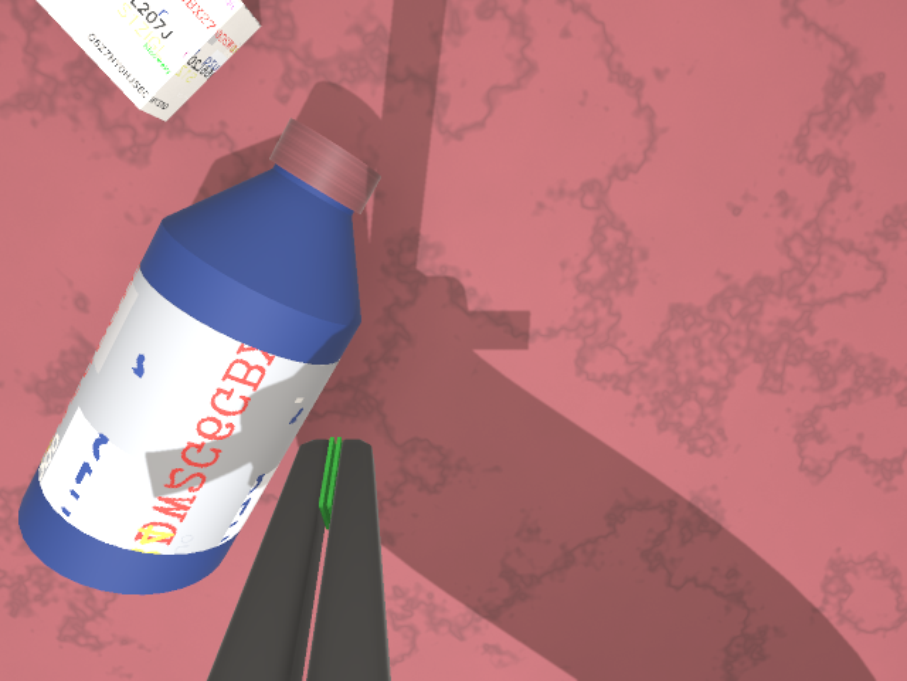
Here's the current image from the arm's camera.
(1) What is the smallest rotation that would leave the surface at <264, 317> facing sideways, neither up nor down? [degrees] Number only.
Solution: 70
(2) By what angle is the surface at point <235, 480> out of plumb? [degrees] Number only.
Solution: 40
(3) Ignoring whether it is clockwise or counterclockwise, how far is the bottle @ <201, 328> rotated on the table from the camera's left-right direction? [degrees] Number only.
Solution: 59
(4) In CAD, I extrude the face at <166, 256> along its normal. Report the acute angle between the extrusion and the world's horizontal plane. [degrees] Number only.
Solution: 54
